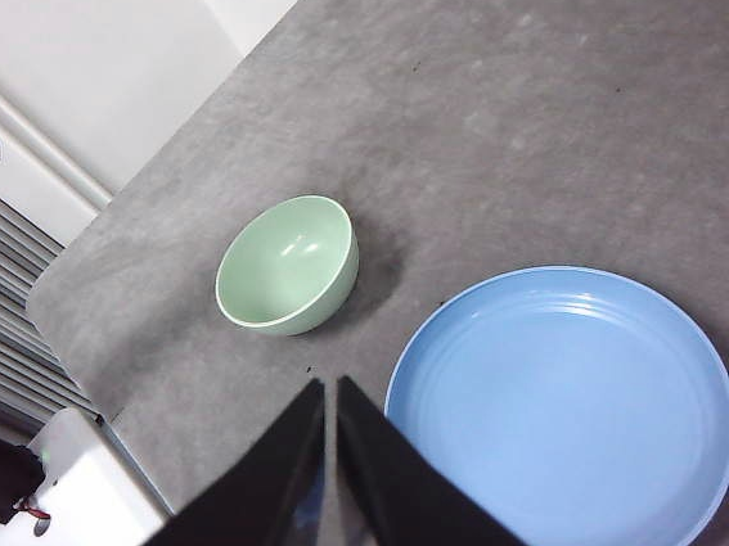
Quick check: the bowl @ (287, 265) wider than 4 inches? (yes/no) -> Yes.
Checking: how far is the plate @ (558, 410) from my camera right now? Report lengths in inches. Tell me briefly. -> Roughly 14.0 inches from the viewpoint.
I'd like the distance from the camera to the bowl @ (287, 265). Report lengths in inches. Tell me briefly. -> Somewhere near 22.0 inches.
